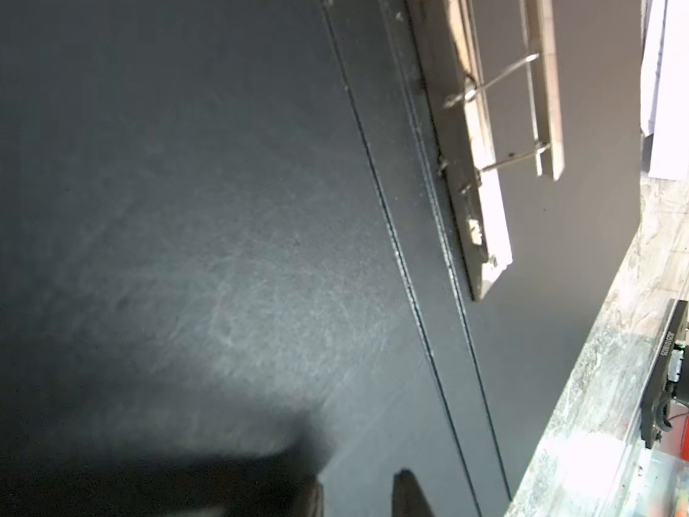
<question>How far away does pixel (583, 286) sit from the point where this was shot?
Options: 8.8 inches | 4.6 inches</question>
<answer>8.8 inches</answer>
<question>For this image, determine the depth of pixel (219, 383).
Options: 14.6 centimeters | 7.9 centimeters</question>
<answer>7.9 centimeters</answer>
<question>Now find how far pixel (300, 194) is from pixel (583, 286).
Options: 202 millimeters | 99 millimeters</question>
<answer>202 millimeters</answer>
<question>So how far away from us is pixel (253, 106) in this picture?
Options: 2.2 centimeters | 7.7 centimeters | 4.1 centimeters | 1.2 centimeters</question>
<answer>7.7 centimeters</answer>
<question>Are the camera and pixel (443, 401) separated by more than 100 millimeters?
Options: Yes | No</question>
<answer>Yes</answer>
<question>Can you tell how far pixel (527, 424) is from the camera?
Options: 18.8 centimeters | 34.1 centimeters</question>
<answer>18.8 centimeters</answer>
